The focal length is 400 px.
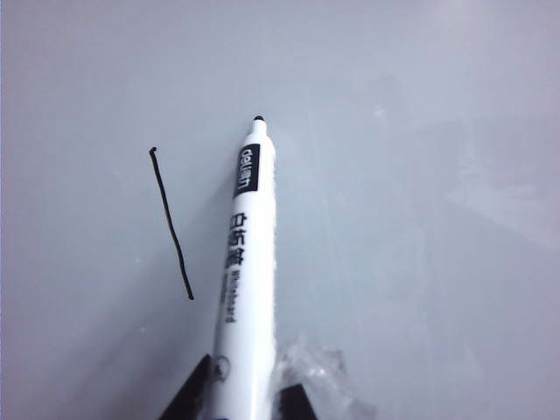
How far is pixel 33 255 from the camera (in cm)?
20.5
